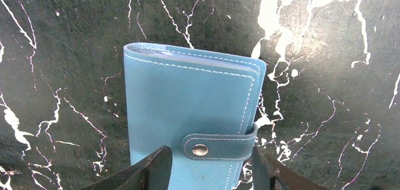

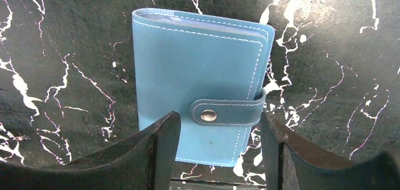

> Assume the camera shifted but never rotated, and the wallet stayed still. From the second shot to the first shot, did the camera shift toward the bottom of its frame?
no
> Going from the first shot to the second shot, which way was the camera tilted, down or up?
down
